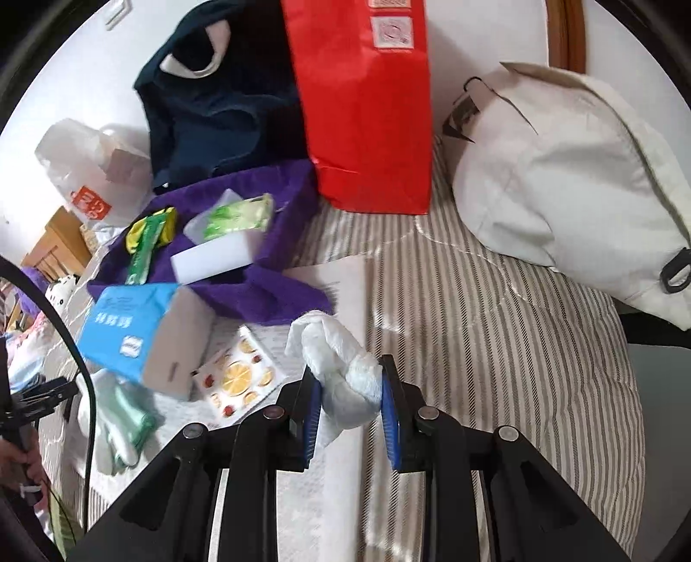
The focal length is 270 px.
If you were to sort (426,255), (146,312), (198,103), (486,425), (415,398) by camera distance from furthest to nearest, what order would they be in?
1. (198,103)
2. (426,255)
3. (146,312)
4. (486,425)
5. (415,398)

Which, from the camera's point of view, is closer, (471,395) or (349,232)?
(471,395)

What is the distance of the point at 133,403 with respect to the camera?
161mm

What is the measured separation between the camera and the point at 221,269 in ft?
0.679

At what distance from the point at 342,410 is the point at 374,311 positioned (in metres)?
0.105

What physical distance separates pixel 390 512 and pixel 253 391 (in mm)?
125

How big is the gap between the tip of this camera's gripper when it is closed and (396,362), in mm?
55

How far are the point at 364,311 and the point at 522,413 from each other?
137 millimetres

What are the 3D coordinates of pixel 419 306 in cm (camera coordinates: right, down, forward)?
(5.3, 0.9, 19.8)

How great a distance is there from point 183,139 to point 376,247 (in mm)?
434

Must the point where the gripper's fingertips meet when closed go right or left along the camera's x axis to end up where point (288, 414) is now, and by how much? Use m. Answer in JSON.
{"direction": "left", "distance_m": 0.021}

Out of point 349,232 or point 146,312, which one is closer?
point 146,312

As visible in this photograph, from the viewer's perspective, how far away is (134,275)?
0.916 ft

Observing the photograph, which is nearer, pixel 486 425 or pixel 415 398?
pixel 415 398

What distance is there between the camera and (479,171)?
0.633 ft

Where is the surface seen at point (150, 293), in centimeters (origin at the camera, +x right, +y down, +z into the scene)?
(-16.6, 0.0, 17.5)

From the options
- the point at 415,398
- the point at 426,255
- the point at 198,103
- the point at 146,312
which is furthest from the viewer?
the point at 198,103

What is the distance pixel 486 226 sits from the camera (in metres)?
0.205

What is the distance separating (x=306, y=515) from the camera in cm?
11.8

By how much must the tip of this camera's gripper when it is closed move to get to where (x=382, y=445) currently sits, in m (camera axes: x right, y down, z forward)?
(0.019, 0.055, 0.014)

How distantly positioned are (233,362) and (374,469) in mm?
132

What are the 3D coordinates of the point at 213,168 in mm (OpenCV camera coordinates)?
(-212, -194, 340)

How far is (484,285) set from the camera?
199 mm

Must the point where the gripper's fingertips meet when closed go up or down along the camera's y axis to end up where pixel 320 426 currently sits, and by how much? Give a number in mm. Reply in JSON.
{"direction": "down", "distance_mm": 24}

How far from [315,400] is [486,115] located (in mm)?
264

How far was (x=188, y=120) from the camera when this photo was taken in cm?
34.0

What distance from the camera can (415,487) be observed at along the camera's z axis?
123 mm
